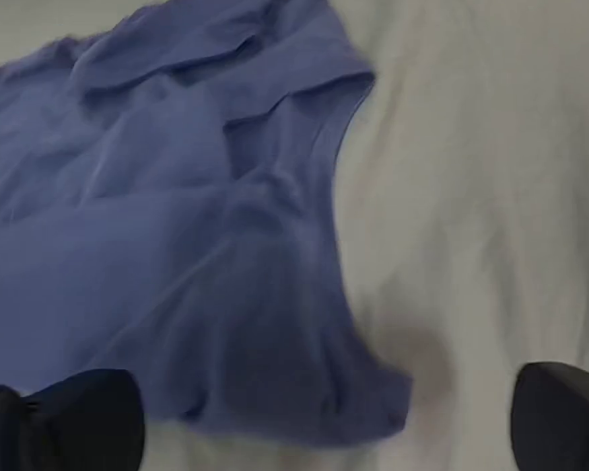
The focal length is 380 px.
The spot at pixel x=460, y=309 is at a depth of 15 centimeters.
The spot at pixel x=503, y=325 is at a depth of 14 centimeters.
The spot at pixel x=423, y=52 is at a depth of 22 centimeters.
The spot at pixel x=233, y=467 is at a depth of 14 centimeters.
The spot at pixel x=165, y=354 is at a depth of 16 centimeters.
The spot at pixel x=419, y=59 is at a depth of 22 centimeters.
